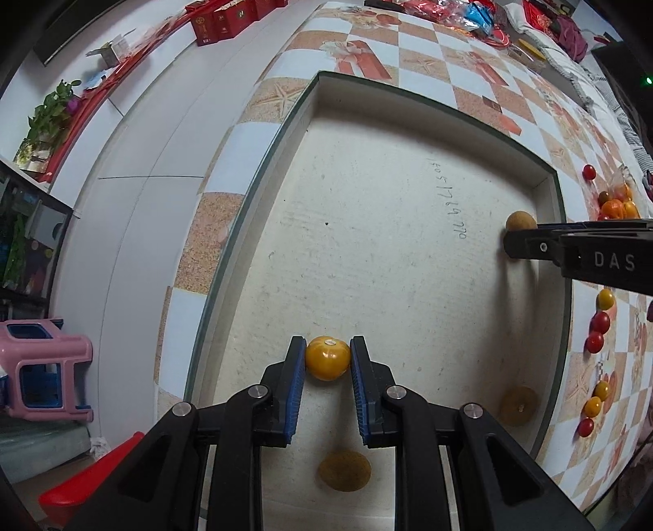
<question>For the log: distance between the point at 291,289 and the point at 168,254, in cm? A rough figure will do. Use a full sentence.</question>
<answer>Going straight from the point at 291,289 to the point at 168,254 covers 78 cm.</answer>
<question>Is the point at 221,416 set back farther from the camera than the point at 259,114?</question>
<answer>No</answer>
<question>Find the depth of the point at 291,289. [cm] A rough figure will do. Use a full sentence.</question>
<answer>The distance between the lens and the point at 291,289 is 13 cm.</answer>
